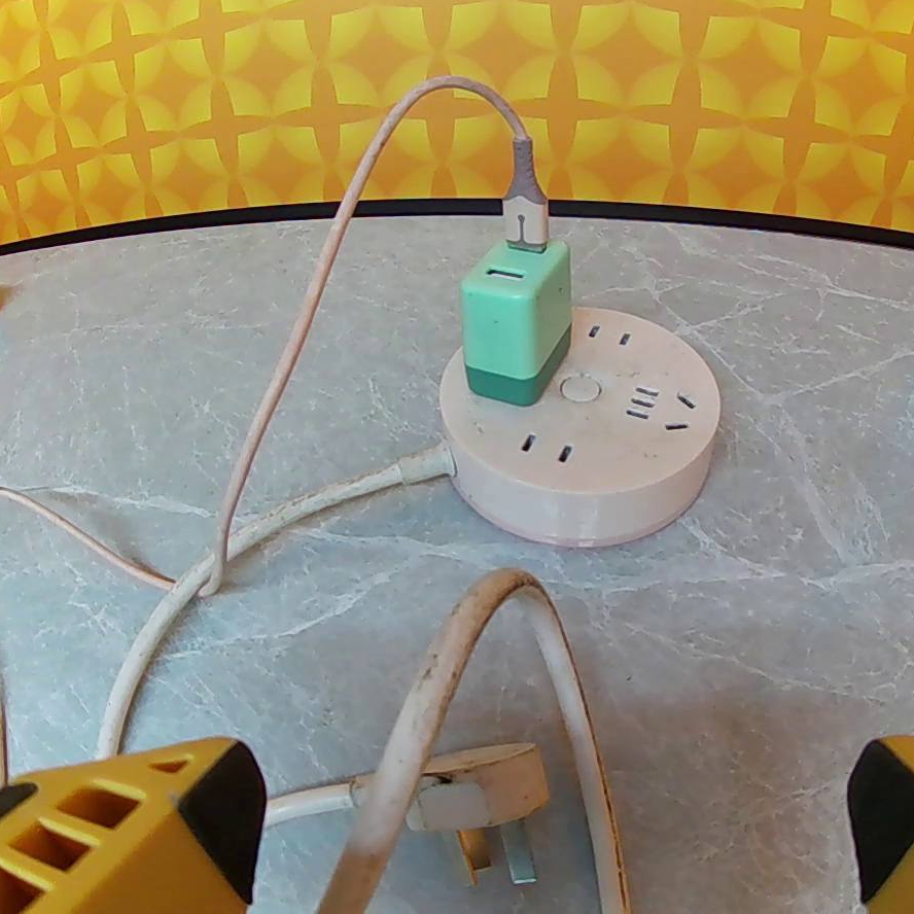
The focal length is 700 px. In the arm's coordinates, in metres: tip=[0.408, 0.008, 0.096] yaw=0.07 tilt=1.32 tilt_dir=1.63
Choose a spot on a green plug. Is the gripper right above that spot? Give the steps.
Green plug: pixel (518, 289)
Where the gripper would land: (534, 874)
Error right in the picture: about -0.008 m
Error up in the picture: about 0.147 m
Picture right, in the arm's axes = (cos(yaw), sin(yaw)) = (cos(0.07), sin(0.07)) = (0.998, 0.070)
Picture up, in the arm's axes = (-sin(yaw), cos(yaw)) = (-0.070, 0.998)
Move = error right * picture right + error up * picture up = -0.008 * (0.998, 0.070) + 0.147 * (-0.070, 0.998) = (-0.018, 0.146) m
New position = tip + move = (0.408, 0.008) + (-0.018, 0.146) = (0.390, 0.154) m
Length of the move = sqrt((-0.018)^2 + 0.146^2) = 0.147 m
Lined up (within 0.02 m)? 0.147 >= 0.02, so no
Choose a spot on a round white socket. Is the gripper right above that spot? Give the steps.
Round white socket: pixel (596, 465)
Where the gripper would land: (534, 874)
Error right in the picture: about 0.018 m
Error up in the picture: about 0.119 m
Picture right, in the arm's axes = (cos(yaw), sin(yaw)) = (cos(0.07), sin(0.07)) = (0.998, 0.070)
Picture up, in the arm's axes = (-sin(yaw), cos(yaw)) = (-0.070, 0.998)
Move = error right * picture right + error up * picture up = 0.018 * (0.998, 0.070) + 0.119 * (-0.070, 0.998) = (0.010, 0.120) m
New position = tip + move = (0.408, 0.008) + (0.010, 0.120) = (0.418, 0.128) m
Length of the move = sqrt(0.010^2 + 0.120^2) = 0.120 m
Lined up (within 0.02 m)? 0.120 >= 0.02, so no
